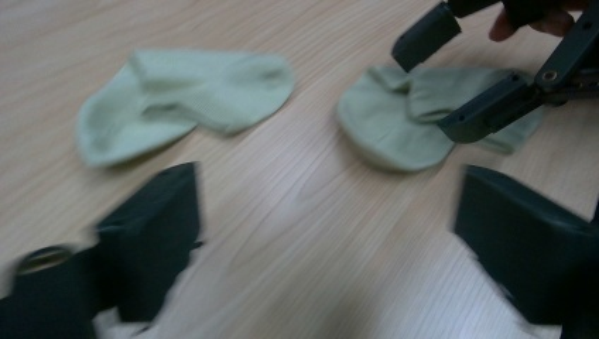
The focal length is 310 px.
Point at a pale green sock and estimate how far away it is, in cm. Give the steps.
Location: (175, 89)
Edge pixels: (80, 119), (289, 65)
Apparent size = √((289 − 80)² + (119 − 65)²) = 216 px
True size ≈ 12.9 cm
Depth = focal length × true size / apparent size = 310 × 12.9 / 216 = 18.5 cm
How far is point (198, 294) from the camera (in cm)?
13.5
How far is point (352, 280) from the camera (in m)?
0.140
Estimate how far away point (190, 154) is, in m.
0.183
